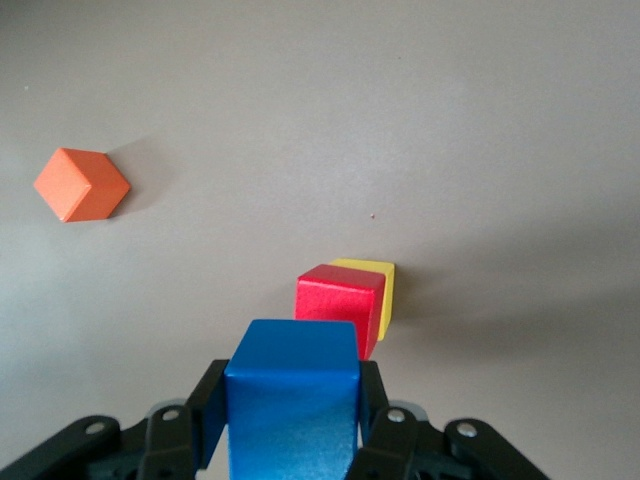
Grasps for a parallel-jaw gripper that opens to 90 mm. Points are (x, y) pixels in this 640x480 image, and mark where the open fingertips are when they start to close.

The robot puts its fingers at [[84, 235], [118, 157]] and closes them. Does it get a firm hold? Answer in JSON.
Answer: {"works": true}

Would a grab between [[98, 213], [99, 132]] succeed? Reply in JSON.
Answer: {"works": false, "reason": "finger_hits_object"}

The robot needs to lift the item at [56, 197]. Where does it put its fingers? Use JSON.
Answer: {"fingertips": [[71, 145], [101, 230]]}

